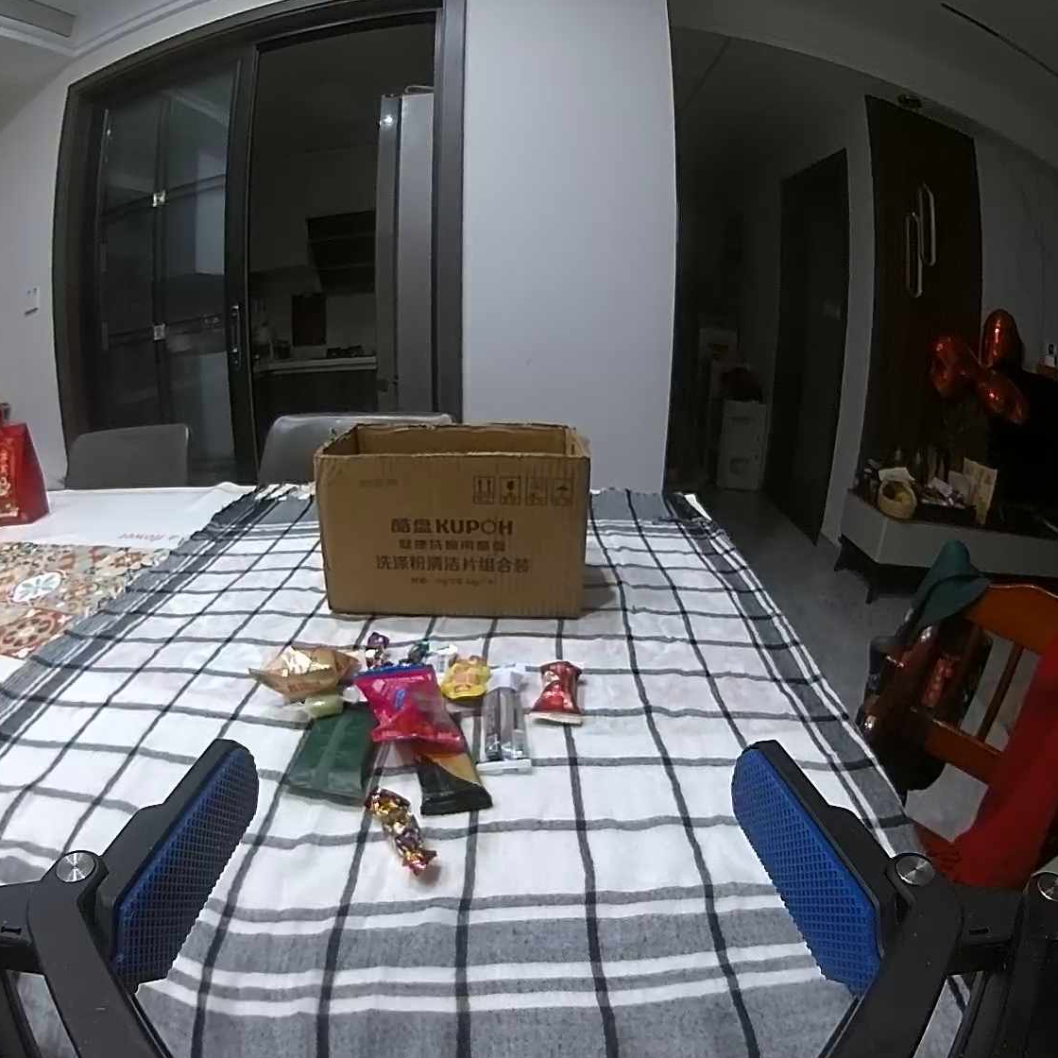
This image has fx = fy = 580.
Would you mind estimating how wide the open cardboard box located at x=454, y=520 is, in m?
0.229 m

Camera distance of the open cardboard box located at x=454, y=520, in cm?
48.5 cm

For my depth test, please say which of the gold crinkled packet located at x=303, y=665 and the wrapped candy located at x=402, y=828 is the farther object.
the gold crinkled packet

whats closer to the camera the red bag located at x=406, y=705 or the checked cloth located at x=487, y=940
the checked cloth

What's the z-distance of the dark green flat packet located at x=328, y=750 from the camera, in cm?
34.4 cm

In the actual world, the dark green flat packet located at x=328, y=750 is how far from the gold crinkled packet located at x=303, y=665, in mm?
68 mm

